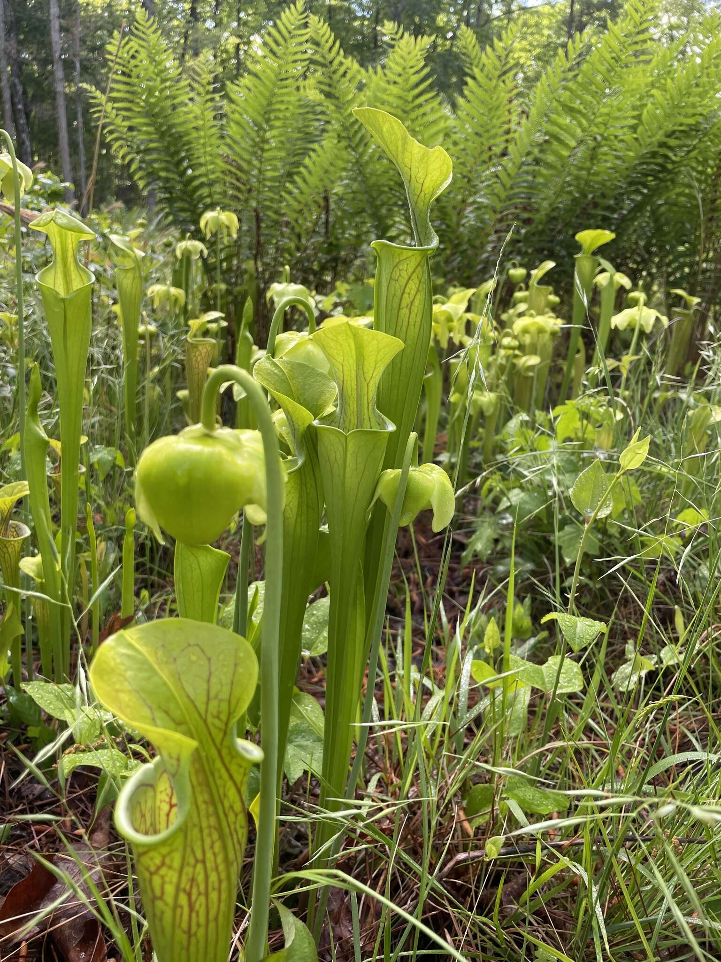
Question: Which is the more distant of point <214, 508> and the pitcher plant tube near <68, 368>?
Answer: the pitcher plant tube near <68, 368>

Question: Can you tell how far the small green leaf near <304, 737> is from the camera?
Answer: 75.4 centimeters

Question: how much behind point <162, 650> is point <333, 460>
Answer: 13.0 centimeters

